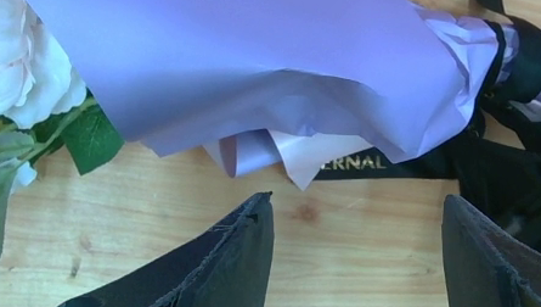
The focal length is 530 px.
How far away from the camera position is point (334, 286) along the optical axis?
353 mm

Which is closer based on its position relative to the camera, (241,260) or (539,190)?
(241,260)

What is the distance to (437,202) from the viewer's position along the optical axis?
36.6cm

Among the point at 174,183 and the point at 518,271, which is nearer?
the point at 518,271

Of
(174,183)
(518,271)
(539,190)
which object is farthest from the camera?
(174,183)

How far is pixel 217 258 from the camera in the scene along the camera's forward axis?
0.097 metres

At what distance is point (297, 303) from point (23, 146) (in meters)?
0.192

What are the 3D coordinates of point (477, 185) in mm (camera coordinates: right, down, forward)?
(130, 21, 316)

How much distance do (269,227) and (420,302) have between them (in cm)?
26.4

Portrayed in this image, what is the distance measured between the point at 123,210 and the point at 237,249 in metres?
0.238

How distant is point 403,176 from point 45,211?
0.221 metres

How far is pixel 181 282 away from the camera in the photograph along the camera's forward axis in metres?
0.087

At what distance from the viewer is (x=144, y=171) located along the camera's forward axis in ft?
1.081

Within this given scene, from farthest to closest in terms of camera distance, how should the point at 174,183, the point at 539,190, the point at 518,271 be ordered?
the point at 174,183 > the point at 539,190 > the point at 518,271

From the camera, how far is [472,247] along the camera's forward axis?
0.105m

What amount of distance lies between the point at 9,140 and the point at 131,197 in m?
0.106

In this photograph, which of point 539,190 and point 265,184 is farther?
point 265,184

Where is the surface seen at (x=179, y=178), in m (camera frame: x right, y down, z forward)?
(-0.054, 0.015, 0.333)

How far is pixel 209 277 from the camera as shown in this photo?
90mm

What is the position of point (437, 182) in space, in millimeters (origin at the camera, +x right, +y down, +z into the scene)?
(120, 21, 366)

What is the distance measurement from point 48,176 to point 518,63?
10.93 inches

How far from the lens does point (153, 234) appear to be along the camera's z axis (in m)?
0.331

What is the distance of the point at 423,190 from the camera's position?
36.4 cm
